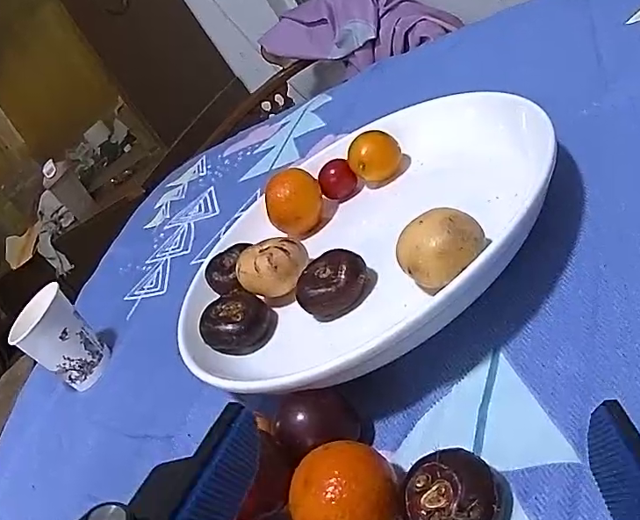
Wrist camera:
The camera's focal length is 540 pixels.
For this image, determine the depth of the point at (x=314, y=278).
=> 0.296 m
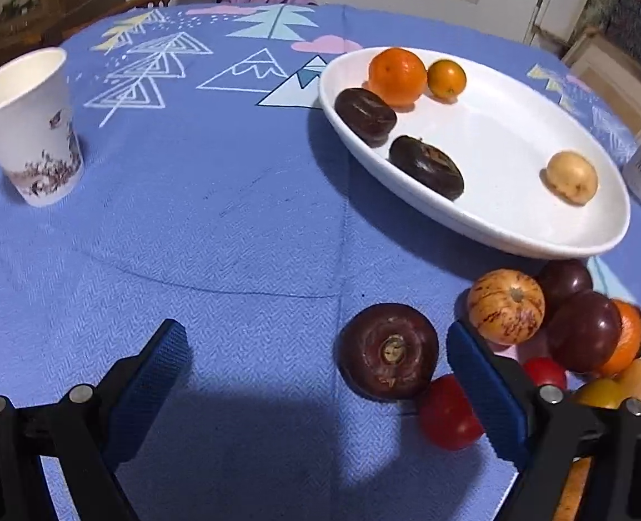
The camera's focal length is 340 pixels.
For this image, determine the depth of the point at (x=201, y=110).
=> 0.233 m
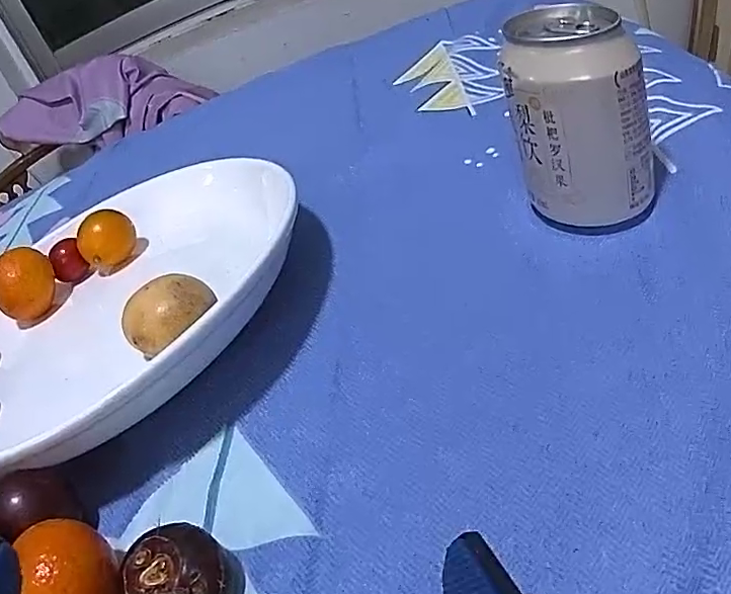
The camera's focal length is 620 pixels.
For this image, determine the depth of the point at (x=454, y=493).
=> 0.192 m
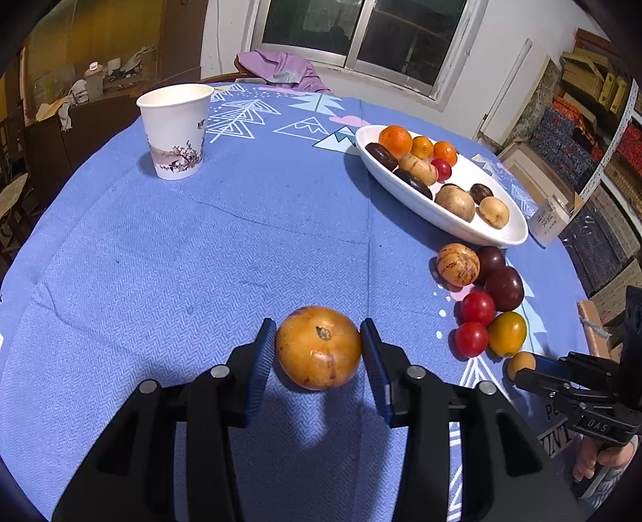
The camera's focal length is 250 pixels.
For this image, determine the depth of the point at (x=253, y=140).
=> 0.273 m
